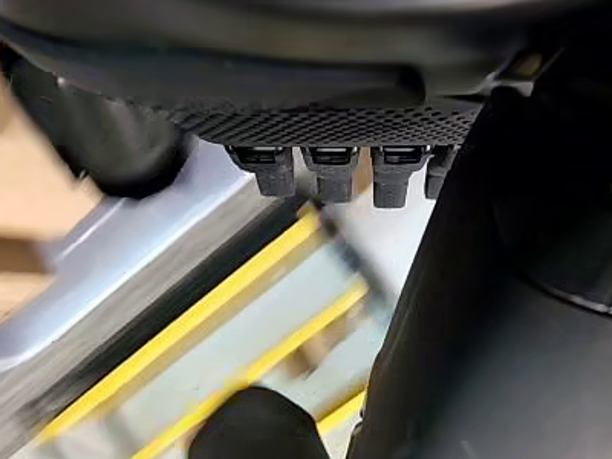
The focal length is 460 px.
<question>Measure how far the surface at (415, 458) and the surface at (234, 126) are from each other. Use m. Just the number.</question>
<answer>0.066</answer>
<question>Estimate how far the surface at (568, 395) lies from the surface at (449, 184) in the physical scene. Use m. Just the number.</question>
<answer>0.032</answer>
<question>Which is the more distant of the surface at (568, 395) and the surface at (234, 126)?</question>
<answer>surface at (234, 126)</answer>
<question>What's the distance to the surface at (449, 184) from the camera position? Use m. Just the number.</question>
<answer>0.063</answer>
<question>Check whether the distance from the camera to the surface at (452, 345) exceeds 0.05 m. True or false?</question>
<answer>True</answer>
